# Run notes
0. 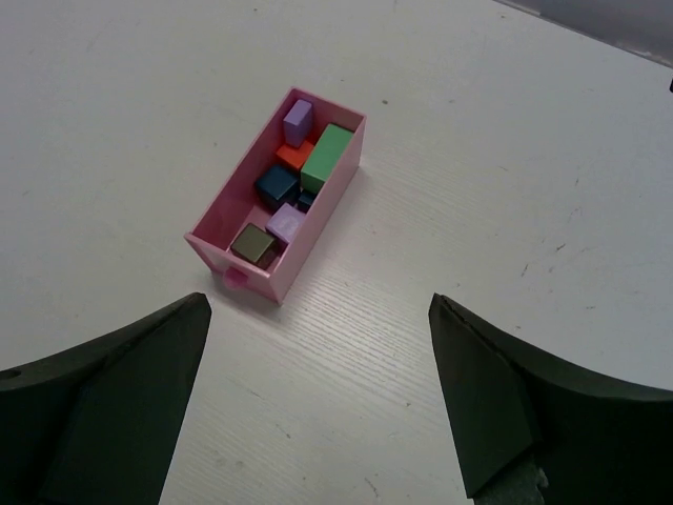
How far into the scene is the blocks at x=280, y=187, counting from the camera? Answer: about 37 cm
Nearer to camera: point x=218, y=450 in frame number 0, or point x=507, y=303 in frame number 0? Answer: point x=218, y=450 in frame number 0
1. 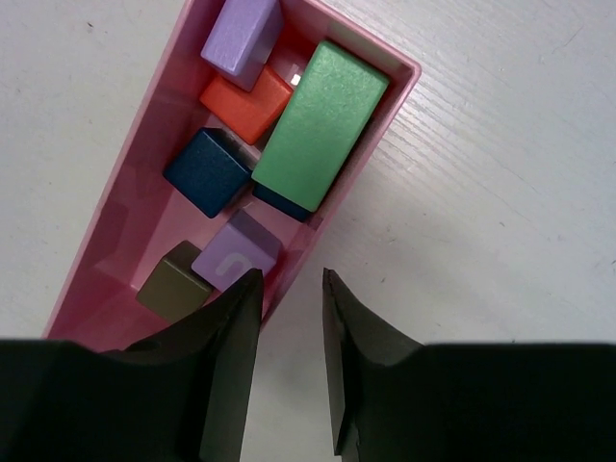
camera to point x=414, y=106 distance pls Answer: about 18 cm
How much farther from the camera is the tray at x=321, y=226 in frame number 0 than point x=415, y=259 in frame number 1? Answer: 17 cm
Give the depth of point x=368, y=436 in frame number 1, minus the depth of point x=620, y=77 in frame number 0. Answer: -41 cm
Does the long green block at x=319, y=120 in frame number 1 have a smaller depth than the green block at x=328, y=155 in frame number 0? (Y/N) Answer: Y
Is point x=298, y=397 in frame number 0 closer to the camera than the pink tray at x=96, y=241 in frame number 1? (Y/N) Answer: N
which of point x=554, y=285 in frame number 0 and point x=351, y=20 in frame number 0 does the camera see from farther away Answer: point x=351, y=20 in frame number 0
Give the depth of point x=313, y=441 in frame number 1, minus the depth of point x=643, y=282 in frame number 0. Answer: -14 cm
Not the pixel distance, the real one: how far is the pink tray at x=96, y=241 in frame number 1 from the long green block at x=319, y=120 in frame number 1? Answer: about 10 cm
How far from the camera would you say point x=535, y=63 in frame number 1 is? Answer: about 18 cm
